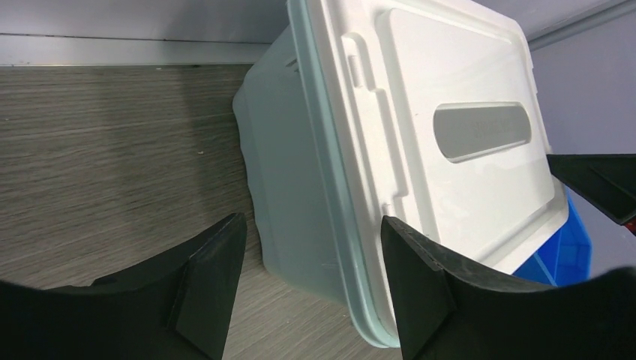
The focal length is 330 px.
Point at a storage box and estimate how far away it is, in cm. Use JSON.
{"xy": [289, 187], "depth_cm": 21.2}
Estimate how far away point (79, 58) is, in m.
0.219
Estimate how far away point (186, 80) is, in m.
0.263
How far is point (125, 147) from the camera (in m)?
0.230
